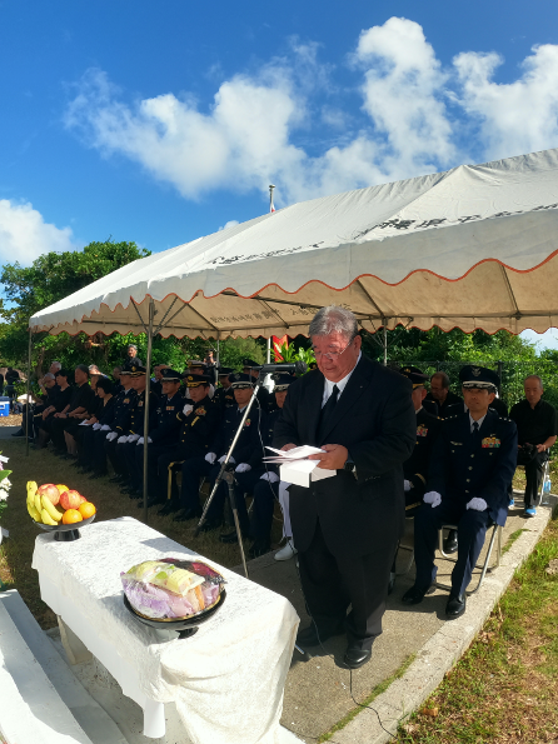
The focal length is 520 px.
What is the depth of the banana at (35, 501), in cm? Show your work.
Opposite edges: (30, 480), (36, 521)
Real span parallel to the image plane: about 24.3 cm
Span in pixels = sqrt((36 - 30)^2 + (521 - 480)^2) = 41 px
Depth = focal length * real span / span in pixels = 520 * 24.3 / 41 = 308.2 cm
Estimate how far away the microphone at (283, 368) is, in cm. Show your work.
Opposite edges: (259, 372), (307, 367)
Real span parallel to the image plane: about 35.4 cm
Span in pixels = sqrt((307 - 259)^2 + (372 - 367)^2) = 48 px
Depth = focal length * real span / span in pixels = 520 * 35.4 / 48 = 383.5 cm
